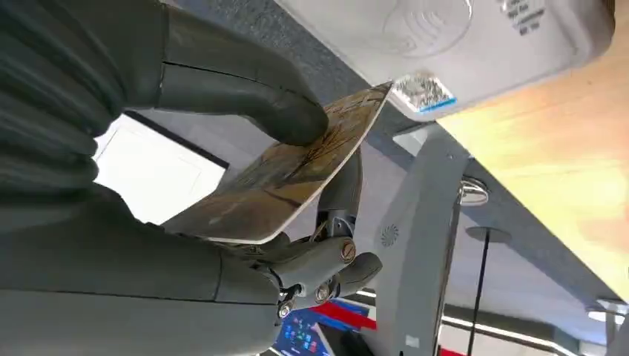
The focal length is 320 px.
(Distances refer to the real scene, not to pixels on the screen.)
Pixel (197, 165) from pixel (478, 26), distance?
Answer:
About 275 cm.
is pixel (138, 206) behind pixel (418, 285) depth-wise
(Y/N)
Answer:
Y.
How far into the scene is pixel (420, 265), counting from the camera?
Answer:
About 121 cm.
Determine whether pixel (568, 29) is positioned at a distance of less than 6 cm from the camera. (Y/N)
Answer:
N.
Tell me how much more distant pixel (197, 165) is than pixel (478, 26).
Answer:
About 255 cm.
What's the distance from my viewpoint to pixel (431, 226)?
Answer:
About 128 cm.
